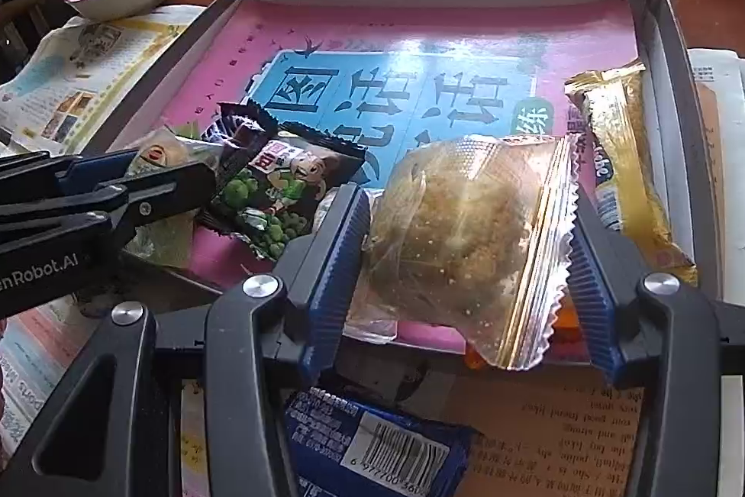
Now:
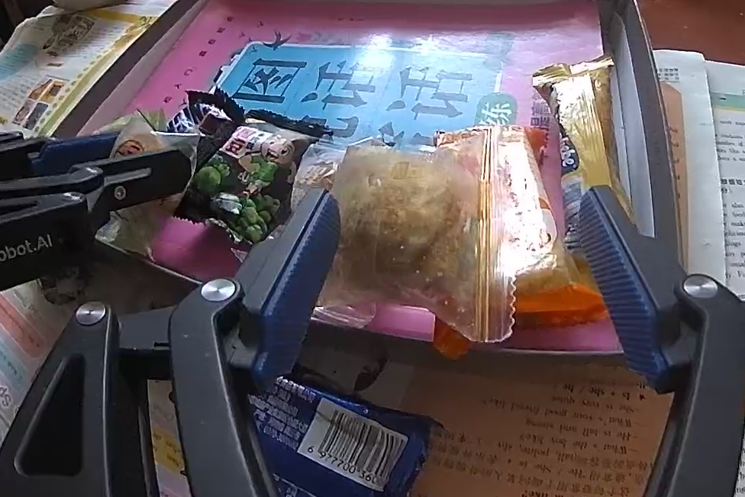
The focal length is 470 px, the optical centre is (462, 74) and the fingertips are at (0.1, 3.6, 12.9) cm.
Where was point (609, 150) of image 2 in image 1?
[643, 157]
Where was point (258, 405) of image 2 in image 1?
[301, 420]
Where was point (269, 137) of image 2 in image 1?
[299, 153]
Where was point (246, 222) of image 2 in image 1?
[270, 239]
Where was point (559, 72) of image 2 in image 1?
[590, 80]
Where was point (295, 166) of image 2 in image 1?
[324, 184]
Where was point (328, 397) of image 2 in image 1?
[371, 410]
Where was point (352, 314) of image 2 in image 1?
[378, 330]
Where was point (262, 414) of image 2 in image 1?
[305, 428]
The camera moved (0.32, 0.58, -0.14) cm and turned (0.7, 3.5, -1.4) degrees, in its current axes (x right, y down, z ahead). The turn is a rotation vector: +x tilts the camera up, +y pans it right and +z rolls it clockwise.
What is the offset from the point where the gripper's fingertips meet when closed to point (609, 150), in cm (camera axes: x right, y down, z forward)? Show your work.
In image 1: (643, 157)
Lens distortion: too large to triangulate
Estimated depth: about 17.0 cm
Right of the camera: about 5.6 cm
Down from the camera: about 2.9 cm
Offset = (right, down, depth) - fingertips = (5.6, 2.9, 17.0) - (0.1, 3.6, 12.9) = (5.5, -0.7, 4.1) cm
Between the fingers? no
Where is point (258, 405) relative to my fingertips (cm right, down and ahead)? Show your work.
In image 1: (301, 420)
Lens distortion: too large to triangulate
Estimated depth: about 11.1 cm
Right of the camera: about -6.5 cm
Down from the camera: about 10.5 cm
Offset = (right, down, depth) - fingertips = (-6.5, 10.5, 11.1) - (0.1, 3.6, 12.9) = (-6.6, 6.9, -1.8) cm
Between the fingers? no
